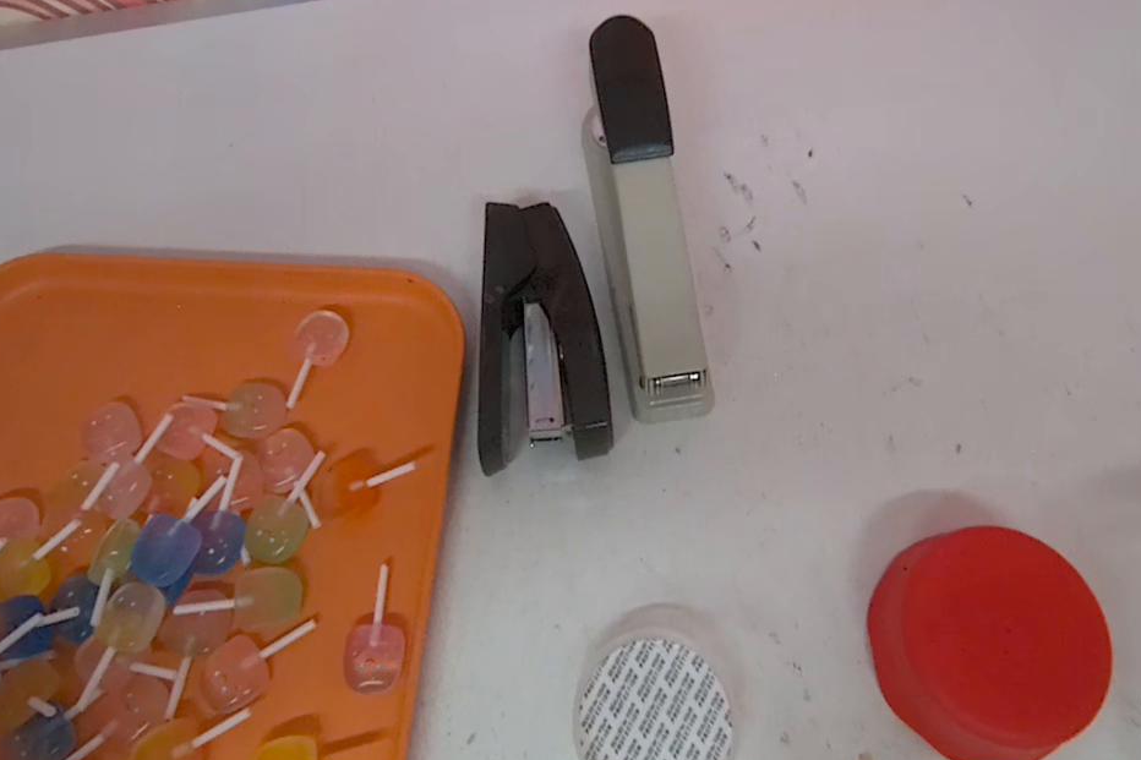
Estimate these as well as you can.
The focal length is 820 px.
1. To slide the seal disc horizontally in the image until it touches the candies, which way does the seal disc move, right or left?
left
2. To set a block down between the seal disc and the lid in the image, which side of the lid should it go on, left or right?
left
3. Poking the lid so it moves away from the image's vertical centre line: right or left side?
left
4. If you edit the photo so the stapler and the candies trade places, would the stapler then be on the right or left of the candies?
left
